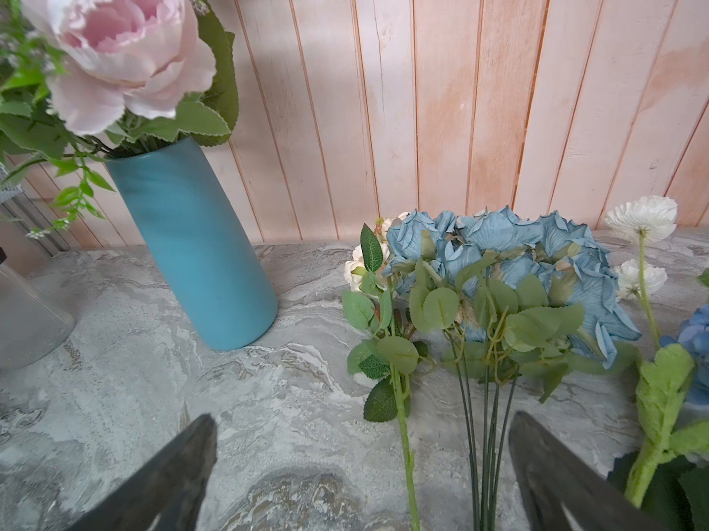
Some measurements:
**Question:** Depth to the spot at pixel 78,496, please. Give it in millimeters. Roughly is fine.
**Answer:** 268 mm

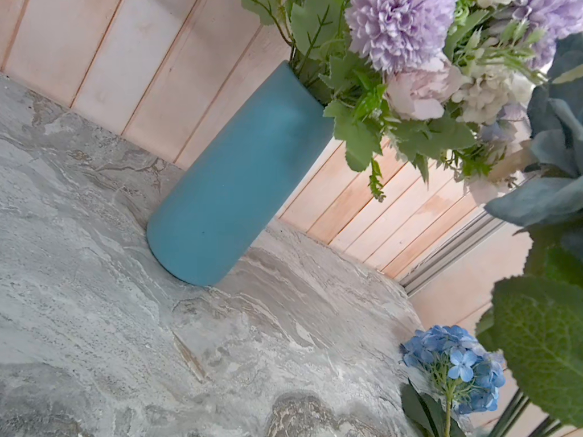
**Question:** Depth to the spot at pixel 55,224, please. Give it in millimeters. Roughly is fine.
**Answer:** 342 mm

